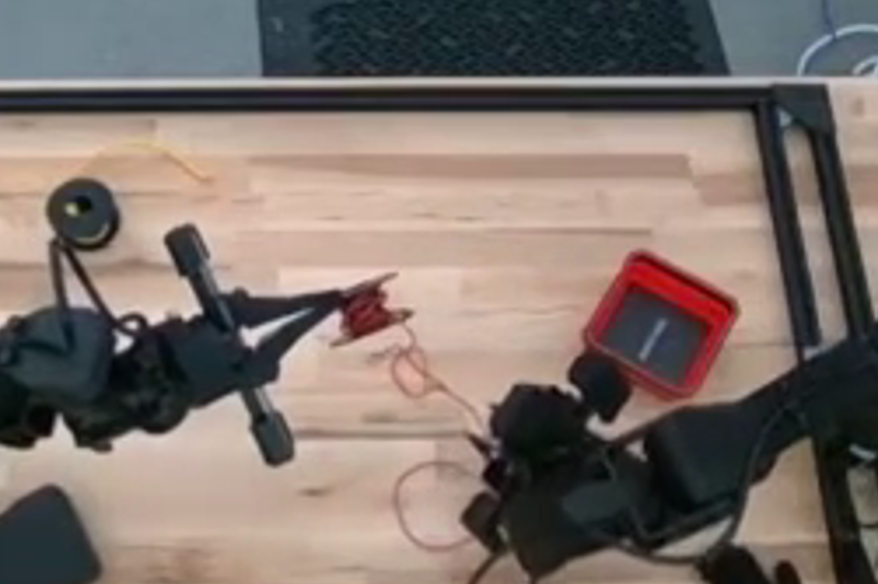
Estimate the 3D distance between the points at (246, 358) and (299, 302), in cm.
5.4
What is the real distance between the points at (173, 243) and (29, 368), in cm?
12.9
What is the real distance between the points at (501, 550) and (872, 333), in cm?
34.4
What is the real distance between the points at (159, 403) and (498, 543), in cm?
30.5
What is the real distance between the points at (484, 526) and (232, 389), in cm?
26.8
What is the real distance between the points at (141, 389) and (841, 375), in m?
0.461
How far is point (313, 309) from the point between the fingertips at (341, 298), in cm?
2.3
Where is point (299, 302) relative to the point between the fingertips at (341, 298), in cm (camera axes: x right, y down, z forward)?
-3.0, 0.2, -1.0
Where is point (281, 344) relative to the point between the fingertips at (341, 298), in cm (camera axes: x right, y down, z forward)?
-4.2, 3.2, -1.3
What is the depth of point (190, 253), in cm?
76.8
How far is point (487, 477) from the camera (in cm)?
91.4
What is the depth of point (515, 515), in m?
0.805
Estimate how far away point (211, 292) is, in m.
0.797
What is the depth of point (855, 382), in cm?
69.5
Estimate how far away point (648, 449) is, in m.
0.786
